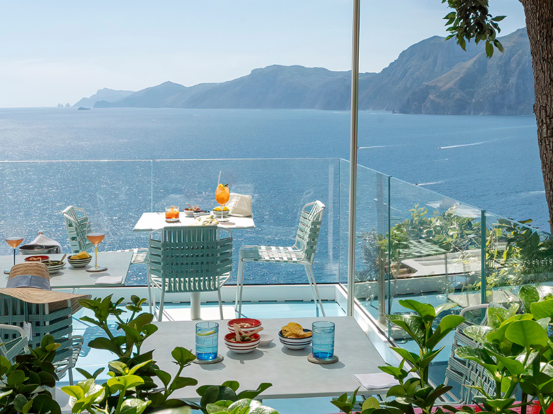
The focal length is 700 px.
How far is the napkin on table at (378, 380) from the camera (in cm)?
228.5
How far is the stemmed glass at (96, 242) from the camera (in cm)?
409.4
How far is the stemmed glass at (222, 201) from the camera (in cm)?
541.6
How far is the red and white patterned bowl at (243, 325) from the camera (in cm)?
261.5
